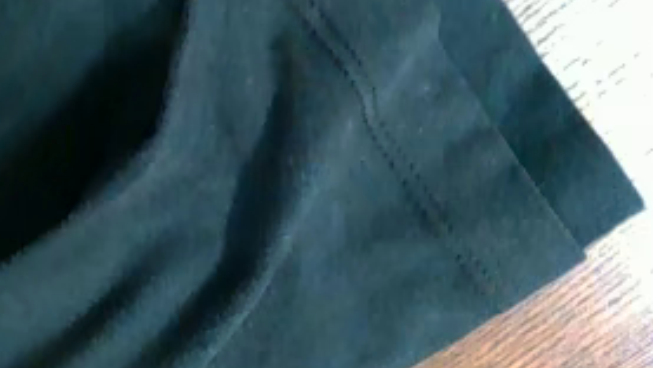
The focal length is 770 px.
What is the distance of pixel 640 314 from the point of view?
8.56 inches

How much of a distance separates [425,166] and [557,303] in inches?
2.18

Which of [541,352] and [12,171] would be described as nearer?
[12,171]

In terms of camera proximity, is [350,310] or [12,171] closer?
[12,171]

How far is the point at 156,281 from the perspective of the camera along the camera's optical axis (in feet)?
0.62

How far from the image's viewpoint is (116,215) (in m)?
0.18

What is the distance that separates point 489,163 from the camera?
0.19 m

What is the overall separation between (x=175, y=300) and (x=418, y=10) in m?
0.09

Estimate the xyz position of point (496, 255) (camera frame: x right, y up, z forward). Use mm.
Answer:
(41, -18, 200)

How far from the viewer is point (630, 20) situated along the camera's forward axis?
0.19m

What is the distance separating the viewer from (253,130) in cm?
17.9

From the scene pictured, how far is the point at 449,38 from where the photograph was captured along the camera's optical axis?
0.593 feet

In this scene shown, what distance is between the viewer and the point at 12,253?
0.18m

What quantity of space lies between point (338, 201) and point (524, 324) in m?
0.06

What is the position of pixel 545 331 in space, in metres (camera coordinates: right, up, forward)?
(0.057, -0.039, 0.215)

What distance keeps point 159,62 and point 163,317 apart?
65mm

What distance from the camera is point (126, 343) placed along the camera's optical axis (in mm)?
192

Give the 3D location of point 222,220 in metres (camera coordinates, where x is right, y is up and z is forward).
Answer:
(-0.026, -0.009, 0.186)

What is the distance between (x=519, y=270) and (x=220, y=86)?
8.9 centimetres

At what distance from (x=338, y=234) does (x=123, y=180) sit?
2.14 inches
